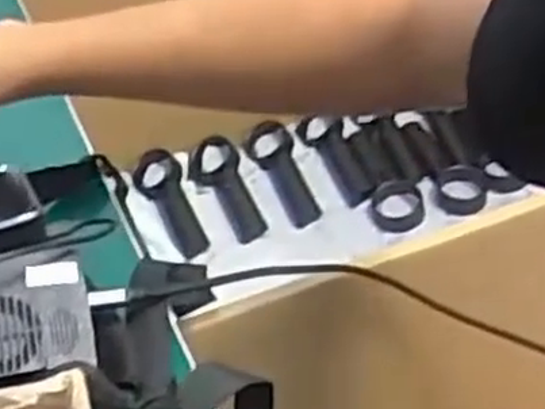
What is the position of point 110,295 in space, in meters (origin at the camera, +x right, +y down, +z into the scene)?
(-0.088, 0.049, 0.499)

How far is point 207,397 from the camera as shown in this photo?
48.8 centimetres

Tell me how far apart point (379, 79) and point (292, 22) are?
0.054 m

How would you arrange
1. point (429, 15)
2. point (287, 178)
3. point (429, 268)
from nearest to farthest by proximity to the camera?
point (429, 15), point (429, 268), point (287, 178)

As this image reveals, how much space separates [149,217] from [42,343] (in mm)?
650

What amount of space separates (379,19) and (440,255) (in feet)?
0.788

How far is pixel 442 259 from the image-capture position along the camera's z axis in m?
0.655

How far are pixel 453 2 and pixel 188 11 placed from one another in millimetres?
138

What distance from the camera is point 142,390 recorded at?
1.531 ft

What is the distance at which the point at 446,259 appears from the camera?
0.655 m

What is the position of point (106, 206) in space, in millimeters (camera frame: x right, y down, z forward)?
(-107, 1, 593)

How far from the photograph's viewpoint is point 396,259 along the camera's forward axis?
2.126 feet

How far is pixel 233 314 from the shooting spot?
2.010ft

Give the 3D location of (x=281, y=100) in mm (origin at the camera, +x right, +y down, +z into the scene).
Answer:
(5, -56, 498)

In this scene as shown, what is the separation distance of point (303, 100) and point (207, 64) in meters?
0.055

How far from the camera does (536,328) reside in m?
0.659

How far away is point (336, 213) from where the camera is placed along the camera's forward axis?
1.116 metres

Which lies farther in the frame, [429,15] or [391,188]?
[391,188]

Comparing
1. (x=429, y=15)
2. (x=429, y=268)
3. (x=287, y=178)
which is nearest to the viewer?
(x=429, y=15)

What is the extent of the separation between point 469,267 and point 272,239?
0.460 metres

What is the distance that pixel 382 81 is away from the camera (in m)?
0.484

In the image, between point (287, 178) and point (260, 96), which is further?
point (287, 178)

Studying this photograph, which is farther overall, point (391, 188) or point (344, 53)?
point (391, 188)
